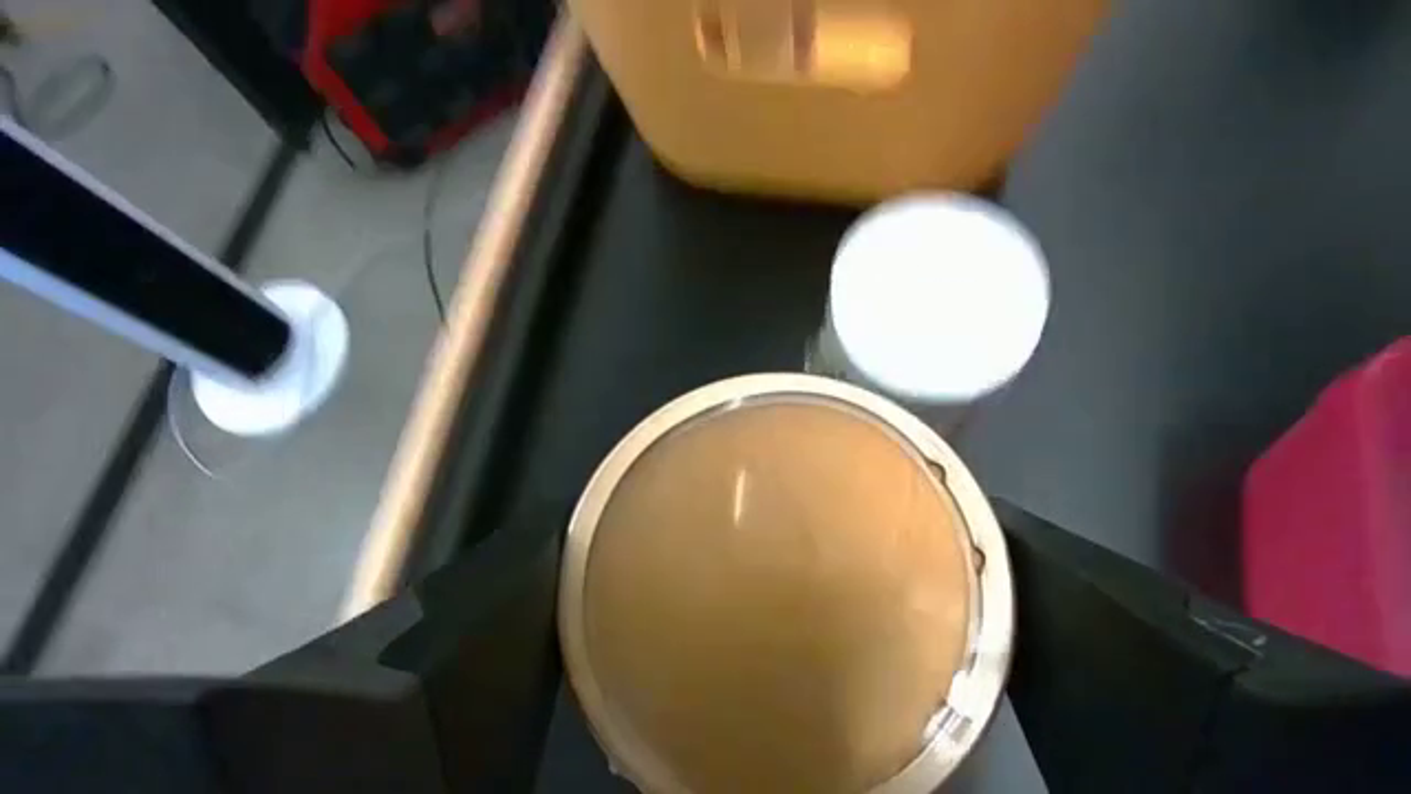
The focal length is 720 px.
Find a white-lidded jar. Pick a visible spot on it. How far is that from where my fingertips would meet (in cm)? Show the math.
Where the fingertips would meet: at (777, 529), depth: about 11.0 cm
White-lidded jar: at (938, 298), depth: about 14.7 cm
Forward = object depth - fingertip depth = 14.7 - 11.0 = 3.7 cm
Right of the fingertips: about 3.6 cm
Down from the fingertips: about -4.1 cm
Total distance = sqrt(forward^2 + right^2 + down^2) = sqrt(3.7^2 + 3.6^2 + (-4.1)^2) = 6.6 cm
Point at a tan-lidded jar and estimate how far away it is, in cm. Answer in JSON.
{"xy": [777, 554], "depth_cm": 9.1}
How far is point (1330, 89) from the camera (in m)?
0.273
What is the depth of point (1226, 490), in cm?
22.7
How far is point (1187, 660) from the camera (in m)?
0.062
